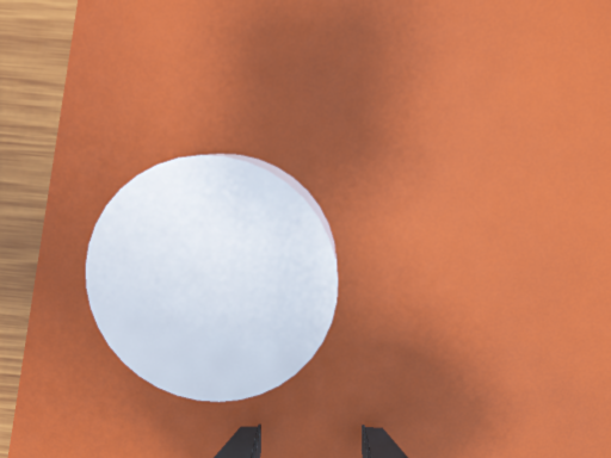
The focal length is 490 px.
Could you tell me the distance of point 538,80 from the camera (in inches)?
4.50

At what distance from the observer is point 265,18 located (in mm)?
115

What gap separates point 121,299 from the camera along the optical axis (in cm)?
10.9

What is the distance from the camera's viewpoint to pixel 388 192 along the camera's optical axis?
0.120m

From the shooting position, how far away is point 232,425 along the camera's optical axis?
13.2 cm

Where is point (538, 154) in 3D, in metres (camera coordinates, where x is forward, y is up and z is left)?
(0.117, 0.018, -0.055)

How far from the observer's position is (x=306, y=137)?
0.119 m

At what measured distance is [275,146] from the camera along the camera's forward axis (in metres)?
0.120

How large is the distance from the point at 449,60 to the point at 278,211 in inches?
2.12

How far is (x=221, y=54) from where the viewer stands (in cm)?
11.7

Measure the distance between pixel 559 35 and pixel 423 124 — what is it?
0.036m

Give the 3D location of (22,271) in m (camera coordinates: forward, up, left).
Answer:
(0.128, -0.011, 0.074)
